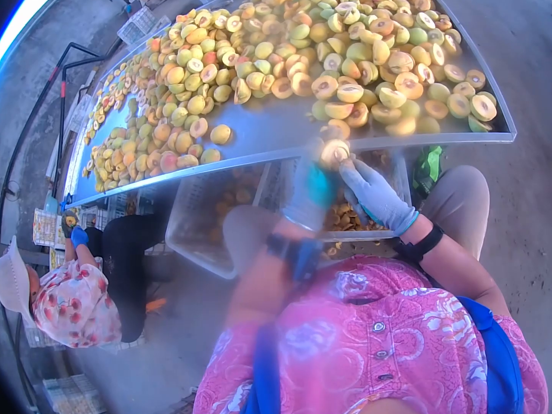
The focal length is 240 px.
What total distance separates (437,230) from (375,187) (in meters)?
0.121

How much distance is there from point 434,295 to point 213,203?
917 millimetres

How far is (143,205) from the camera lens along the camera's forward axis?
1.002 meters

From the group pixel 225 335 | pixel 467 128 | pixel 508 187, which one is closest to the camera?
pixel 225 335

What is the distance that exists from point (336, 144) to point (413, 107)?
223 mm

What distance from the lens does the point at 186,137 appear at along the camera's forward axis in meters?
0.648

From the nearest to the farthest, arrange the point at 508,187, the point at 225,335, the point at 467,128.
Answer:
the point at 225,335
the point at 467,128
the point at 508,187

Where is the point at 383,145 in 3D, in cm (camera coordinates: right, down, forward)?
(19.9, -11.8, 39.6)

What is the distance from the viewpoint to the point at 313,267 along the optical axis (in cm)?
34.9

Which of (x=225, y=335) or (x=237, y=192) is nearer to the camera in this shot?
(x=225, y=335)

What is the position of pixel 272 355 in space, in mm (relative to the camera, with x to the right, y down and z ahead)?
(-10, 151, 207)

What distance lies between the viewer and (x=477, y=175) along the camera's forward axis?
12.28 inches

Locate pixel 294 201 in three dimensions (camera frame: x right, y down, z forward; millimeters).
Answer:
(31, -10, 384)

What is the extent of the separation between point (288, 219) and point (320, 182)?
0.079 meters

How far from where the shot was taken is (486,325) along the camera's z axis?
161 mm

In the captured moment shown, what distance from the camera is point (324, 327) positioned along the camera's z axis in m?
0.231

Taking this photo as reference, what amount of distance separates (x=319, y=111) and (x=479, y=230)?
1.403 ft

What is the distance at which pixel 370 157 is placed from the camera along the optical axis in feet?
2.288

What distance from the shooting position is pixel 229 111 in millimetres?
648

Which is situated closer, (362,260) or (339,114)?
(362,260)

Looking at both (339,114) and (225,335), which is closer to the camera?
(225,335)

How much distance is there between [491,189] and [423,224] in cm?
65.5

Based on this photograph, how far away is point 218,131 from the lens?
0.598 metres
